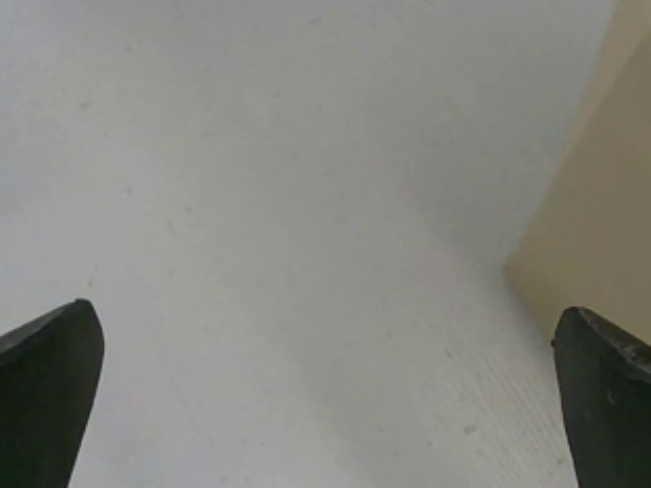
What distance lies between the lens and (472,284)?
1.429 ft

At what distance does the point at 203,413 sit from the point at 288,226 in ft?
0.367

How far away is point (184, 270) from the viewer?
0.463 meters

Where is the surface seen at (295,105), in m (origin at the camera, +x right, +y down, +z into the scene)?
(-0.017, -0.082, 0.483)

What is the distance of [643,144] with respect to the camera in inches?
8.17

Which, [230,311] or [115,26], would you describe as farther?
[115,26]

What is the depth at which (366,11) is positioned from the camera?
49.6 centimetres

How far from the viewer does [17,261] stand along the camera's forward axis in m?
0.480

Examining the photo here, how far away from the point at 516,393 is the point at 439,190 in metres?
0.118

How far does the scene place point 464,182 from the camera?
1.488 ft

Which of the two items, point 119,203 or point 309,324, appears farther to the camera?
point 119,203

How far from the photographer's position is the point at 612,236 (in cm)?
26.3

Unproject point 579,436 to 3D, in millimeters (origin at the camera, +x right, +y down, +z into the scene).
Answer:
(43, 32, 136)

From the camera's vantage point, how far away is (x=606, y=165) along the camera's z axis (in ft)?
0.769

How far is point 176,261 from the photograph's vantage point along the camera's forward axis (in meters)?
0.465

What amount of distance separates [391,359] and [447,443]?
5.1 cm

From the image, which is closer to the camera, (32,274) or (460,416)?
(460,416)

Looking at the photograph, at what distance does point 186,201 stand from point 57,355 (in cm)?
35.0

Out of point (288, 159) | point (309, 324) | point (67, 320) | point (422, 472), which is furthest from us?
point (288, 159)

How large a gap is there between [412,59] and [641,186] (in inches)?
10.95

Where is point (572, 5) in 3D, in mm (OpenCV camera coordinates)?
(147, -142, 476)

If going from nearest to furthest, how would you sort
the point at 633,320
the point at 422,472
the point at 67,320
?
the point at 67,320 → the point at 633,320 → the point at 422,472

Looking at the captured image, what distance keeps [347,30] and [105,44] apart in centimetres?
15.3
